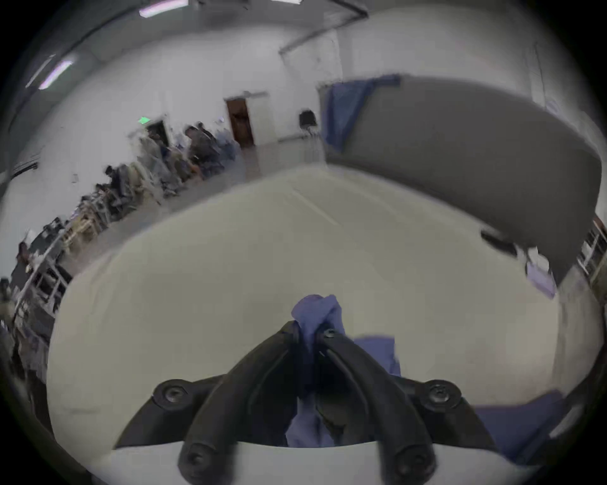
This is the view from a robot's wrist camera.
The camera's distance to the point at <419, 223> comes out to 0.50 m.
distance from the point at <419, 223> to the point at <430, 242> is roughly 0.09 m
Of the point at <430, 242> and the point at <197, 200>, the camera is farther from the point at <197, 200>.
Out of the point at <312, 268> and the point at <174, 124>, closest to the camera is the point at <312, 268>.
The point at <299, 86> appears at a camera distance of 5.36 m.
From the look of it, the point at <251, 136> is 5.80 m from the camera.
